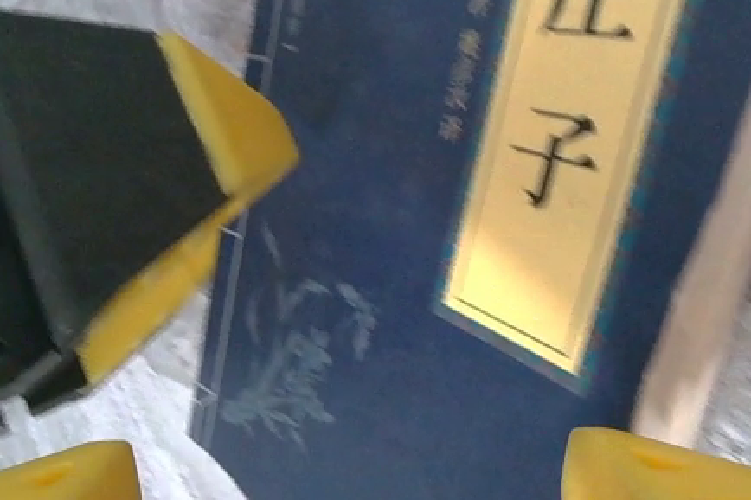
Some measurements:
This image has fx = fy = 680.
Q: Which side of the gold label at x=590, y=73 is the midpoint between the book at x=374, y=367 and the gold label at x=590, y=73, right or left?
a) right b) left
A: b
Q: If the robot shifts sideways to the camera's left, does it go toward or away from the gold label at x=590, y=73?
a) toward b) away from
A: b
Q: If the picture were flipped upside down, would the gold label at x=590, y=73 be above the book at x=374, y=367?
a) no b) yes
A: a
